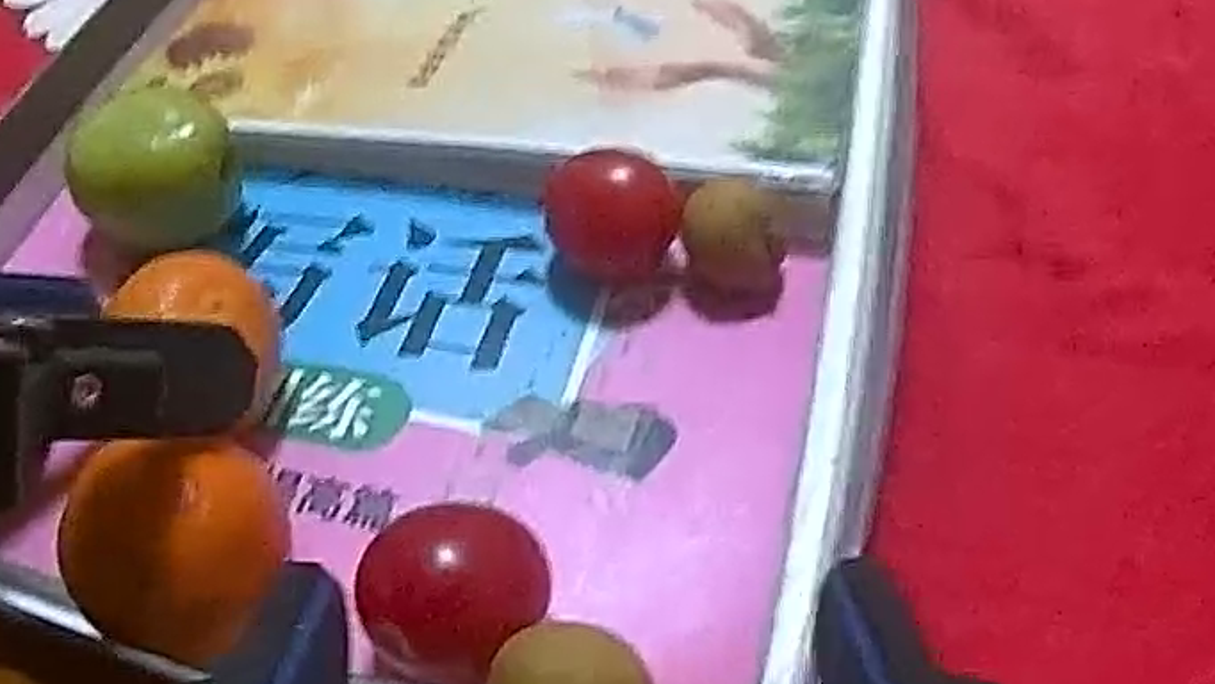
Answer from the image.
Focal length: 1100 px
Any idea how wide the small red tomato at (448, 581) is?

0.027 metres

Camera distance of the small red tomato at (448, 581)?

0.166 metres

